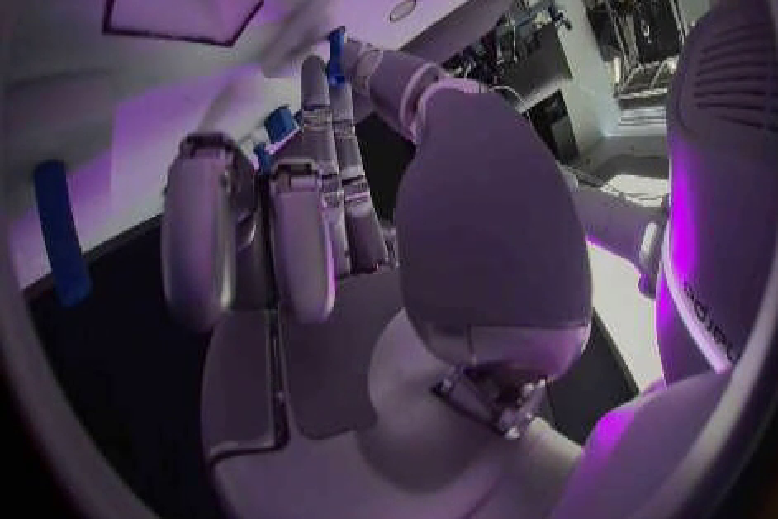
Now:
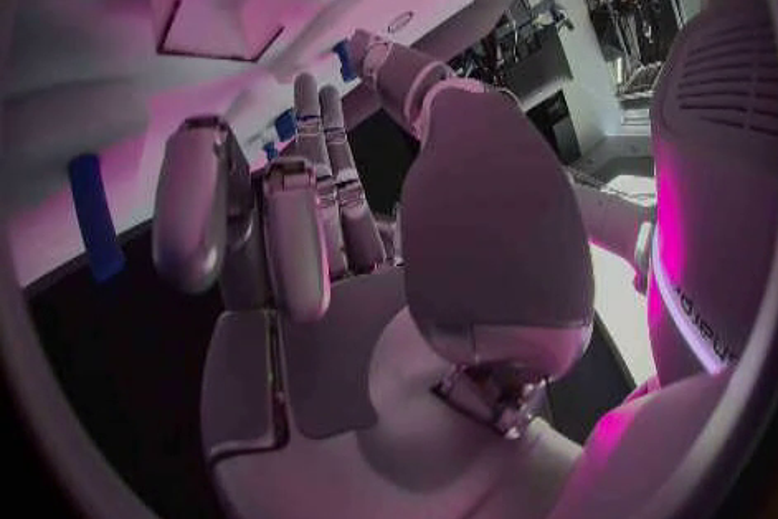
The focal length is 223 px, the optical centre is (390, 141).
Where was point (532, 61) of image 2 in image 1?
[531, 61]
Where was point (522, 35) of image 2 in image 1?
[521, 34]
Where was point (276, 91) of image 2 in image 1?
[265, 87]
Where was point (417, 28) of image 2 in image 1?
[419, 21]
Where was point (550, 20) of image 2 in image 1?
[549, 20]
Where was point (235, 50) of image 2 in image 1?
[202, 29]
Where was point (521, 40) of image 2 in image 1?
[520, 39]
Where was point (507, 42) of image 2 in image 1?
[506, 41]
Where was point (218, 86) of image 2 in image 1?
[196, 80]
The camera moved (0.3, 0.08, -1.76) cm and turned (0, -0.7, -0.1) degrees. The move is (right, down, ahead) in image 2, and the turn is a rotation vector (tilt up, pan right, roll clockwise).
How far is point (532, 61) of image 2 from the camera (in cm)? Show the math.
Match in image 1: (531, 61)
Lens distortion: too large to triangulate
Estimated depth: about 132.2 cm
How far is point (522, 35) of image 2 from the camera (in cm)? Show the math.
Match in image 1: (521, 34)
Lens distortion: too large to triangulate
Estimated depth: about 131.7 cm
